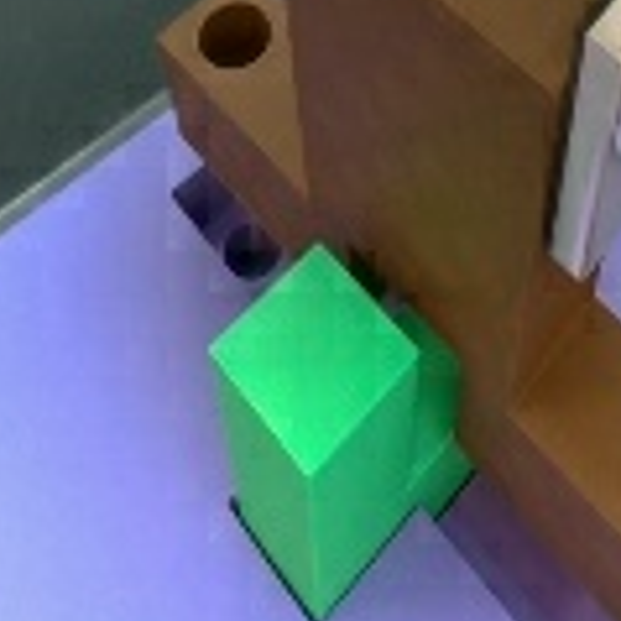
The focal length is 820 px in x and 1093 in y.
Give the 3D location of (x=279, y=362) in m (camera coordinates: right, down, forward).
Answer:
(-0.006, 0.008, 0.162)

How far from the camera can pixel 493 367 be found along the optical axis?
15.8 centimetres

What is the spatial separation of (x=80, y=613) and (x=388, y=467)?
7.7 centimetres

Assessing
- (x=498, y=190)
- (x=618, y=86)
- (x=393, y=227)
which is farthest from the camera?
(x=393, y=227)

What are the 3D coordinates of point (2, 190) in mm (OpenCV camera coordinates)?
(-118, -35, 328)

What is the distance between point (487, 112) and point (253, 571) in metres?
0.114

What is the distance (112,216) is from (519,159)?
0.534 ft

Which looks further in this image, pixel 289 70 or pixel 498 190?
pixel 289 70

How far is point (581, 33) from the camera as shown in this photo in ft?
0.337

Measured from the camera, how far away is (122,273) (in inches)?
9.56

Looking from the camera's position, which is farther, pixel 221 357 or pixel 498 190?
pixel 221 357

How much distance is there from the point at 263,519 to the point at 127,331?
0.218 ft

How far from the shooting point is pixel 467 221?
13.8 cm

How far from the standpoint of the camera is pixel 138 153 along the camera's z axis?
26.5cm

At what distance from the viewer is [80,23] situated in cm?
32.6

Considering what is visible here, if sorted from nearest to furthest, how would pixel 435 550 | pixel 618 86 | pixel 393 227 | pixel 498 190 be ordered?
pixel 618 86 < pixel 498 190 < pixel 393 227 < pixel 435 550

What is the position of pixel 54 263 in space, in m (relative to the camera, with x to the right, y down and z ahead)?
(-0.073, -0.011, 0.245)

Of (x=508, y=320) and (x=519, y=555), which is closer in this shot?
(x=508, y=320)

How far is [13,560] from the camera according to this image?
8.06 inches

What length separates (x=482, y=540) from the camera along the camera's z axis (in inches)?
8.74

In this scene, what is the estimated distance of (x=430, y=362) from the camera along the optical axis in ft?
0.580

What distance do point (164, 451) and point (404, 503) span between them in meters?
0.063

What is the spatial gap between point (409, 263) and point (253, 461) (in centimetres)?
4.6
